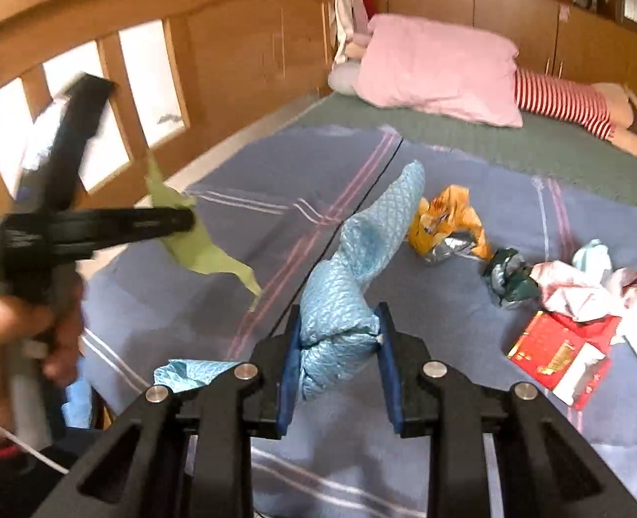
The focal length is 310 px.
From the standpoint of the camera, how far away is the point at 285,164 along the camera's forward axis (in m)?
0.559

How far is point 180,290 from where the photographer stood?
1.165 feet

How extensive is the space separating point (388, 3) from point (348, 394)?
1460mm

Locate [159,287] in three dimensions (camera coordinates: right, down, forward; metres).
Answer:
(-0.210, 0.041, 0.362)

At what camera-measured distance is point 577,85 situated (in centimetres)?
64.4

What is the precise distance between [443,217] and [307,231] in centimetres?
17.8

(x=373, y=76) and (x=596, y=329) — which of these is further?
(x=373, y=76)

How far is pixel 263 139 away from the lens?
2.174 ft

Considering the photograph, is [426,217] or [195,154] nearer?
[426,217]

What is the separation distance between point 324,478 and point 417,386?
0.616 ft

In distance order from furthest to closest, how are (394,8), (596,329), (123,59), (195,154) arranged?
(394,8) → (195,154) → (123,59) → (596,329)

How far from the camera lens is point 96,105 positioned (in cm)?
12.1

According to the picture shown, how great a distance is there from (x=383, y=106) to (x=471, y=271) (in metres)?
0.622

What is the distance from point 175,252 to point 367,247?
0.177 metres

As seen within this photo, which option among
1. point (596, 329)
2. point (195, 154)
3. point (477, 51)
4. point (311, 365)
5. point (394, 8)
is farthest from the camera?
point (394, 8)

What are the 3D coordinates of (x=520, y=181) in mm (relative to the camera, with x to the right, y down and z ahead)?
(374, -140, 461)

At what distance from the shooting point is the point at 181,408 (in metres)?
0.073

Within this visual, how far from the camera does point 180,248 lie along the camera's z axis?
0.793 feet

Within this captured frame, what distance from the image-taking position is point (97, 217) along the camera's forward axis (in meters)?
0.120

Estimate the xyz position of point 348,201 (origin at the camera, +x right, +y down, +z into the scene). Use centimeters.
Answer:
(4.5, -8.6, 45.3)

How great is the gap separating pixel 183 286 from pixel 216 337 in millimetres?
95

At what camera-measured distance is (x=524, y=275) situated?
259mm

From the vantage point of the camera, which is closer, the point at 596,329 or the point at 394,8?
the point at 596,329
